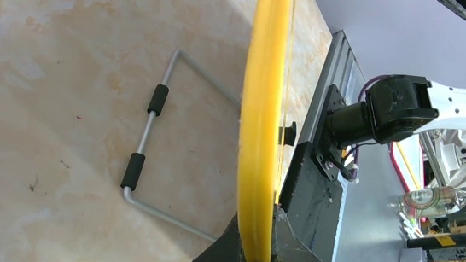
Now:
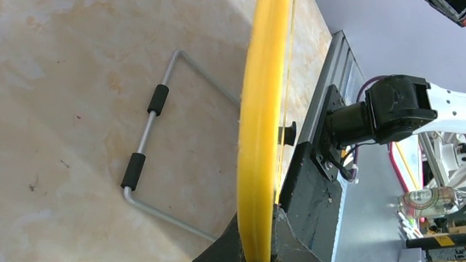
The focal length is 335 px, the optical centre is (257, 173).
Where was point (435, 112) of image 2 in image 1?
[436, 111]
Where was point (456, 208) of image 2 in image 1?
[457, 208]
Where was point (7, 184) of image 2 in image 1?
[7, 185]
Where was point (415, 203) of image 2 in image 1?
[416, 203]
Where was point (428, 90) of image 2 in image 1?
[428, 89]
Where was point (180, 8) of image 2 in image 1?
[180, 9]
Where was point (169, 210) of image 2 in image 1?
[169, 210]
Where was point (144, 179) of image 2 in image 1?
[144, 179]
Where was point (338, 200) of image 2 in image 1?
[338, 200]
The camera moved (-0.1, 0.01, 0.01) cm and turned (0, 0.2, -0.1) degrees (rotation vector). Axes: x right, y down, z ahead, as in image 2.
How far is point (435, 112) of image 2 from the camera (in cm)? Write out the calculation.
Same point in image 1: (436, 111)
Lens distortion: small
Corrected for the turn = (436, 111) rotated by (0, -0.2, 0.1) degrees = (435, 111)
Disparity in y = 111 - 112 = -1 px, too small to triangulate
Depth ≈ 44.2 cm
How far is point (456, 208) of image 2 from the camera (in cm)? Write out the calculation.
Same point in image 1: (457, 208)
Lens distortion: small
Corrected for the turn = (457, 208) rotated by (0, -0.2, 0.1) degrees = (455, 208)
Disparity in x = 455 - 456 = -1 px, too small to triangulate
Depth ≈ 72.4 cm
